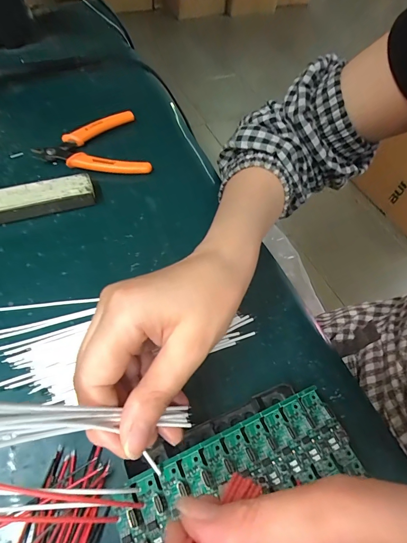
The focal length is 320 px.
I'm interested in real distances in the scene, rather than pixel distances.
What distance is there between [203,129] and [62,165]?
134.9 cm

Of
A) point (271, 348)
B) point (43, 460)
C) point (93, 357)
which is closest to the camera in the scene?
point (93, 357)

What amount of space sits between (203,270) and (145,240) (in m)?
0.13

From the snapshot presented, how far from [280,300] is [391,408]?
138mm

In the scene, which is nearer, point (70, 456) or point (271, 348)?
point (70, 456)

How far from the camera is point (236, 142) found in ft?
0.97

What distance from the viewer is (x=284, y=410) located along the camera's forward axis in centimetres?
20.5

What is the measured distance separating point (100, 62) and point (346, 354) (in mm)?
500

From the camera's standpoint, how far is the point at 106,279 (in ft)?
0.91

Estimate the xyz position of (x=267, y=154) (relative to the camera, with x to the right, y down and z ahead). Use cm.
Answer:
(5.6, -10.2, 28.7)

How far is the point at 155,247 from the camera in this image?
0.30 metres

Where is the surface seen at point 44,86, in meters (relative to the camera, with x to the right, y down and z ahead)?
(-0.204, -0.237, 0.414)

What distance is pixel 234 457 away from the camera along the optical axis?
0.614ft

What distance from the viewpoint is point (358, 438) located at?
0.22 m

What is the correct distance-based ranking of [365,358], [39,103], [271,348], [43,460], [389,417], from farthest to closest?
[39,103], [365,358], [389,417], [271,348], [43,460]

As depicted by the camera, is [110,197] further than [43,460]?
Yes

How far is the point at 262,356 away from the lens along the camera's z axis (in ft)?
0.82

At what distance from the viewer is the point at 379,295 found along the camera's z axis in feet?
4.25

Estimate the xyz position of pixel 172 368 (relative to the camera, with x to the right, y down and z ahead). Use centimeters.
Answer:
(-1.6, 5.0, 16.5)

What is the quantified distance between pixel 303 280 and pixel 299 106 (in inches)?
33.37

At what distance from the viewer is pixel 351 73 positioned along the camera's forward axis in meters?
0.27

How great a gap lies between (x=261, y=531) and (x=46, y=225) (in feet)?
0.96

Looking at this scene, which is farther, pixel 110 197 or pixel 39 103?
pixel 39 103
